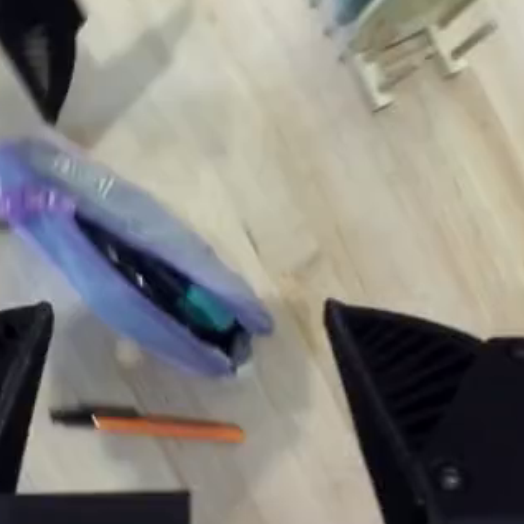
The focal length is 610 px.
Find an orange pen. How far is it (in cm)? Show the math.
Location: (124, 420)
Edges: (52, 411), (244, 435)
Size in the image = √((244 − 52)² + (435 − 411)²) = 193 px
True size ≈ 14.4 cm
Depth = focal length × true size / size in the image = 610 × 14.4 / 193 = 45.5 cm
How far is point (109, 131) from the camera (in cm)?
45.6
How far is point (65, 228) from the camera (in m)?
0.365
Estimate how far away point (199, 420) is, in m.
0.458
